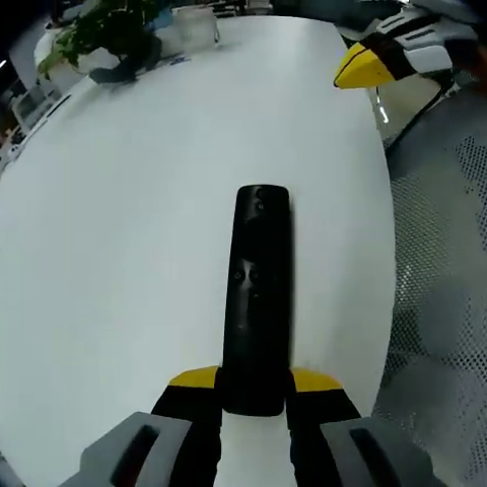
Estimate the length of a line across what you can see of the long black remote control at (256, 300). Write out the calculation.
Actual size ≈ 3.7 cm
Edge pixels: (226, 299), (291, 302)
Size in pixels = √((291 − 226)² + (302 − 299)²) = 65 px
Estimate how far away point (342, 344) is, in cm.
12.6
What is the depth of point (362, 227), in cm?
15.1
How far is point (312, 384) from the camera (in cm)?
8.1
